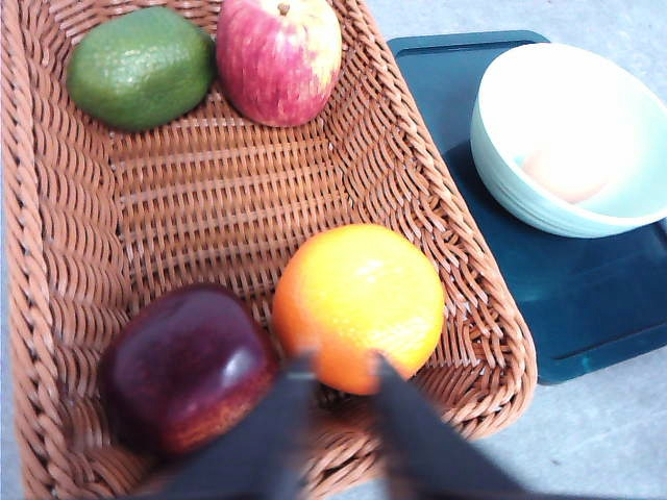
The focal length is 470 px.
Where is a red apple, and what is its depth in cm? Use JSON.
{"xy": [278, 49], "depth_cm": 24.1}
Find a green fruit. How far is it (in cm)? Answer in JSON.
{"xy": [142, 68], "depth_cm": 23.7}
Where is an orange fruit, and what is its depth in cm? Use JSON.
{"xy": [360, 294], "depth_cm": 19.3}
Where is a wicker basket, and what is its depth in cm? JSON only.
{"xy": [210, 197], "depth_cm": 26.6}
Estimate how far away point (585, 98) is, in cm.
33.6
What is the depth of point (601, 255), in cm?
31.8
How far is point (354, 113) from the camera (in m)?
0.28
